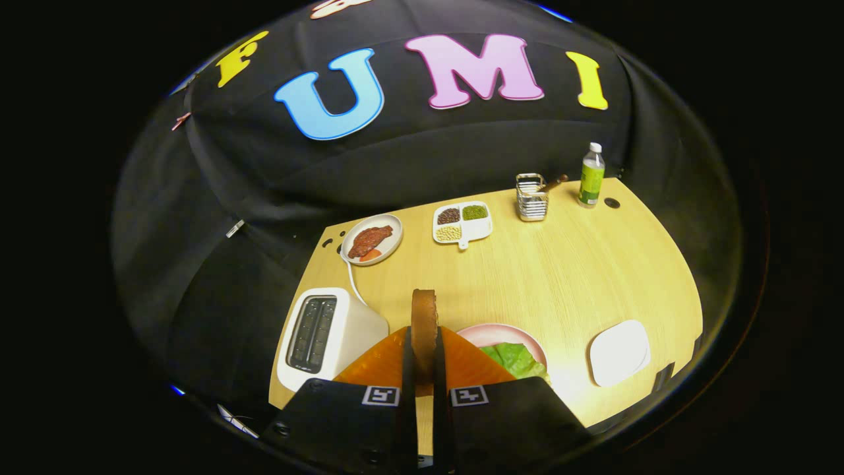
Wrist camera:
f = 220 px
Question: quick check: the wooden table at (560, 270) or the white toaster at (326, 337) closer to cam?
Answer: Pretty sure it's the white toaster.

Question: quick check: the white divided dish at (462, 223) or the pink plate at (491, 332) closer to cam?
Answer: Pretty sure it's the pink plate.

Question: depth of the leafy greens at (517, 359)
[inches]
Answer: Roughly 10.7 in.

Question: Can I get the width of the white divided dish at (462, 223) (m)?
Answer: Best guess: 0.163 m.

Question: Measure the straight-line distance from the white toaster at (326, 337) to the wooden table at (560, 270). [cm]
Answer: About 45.2 cm apart.

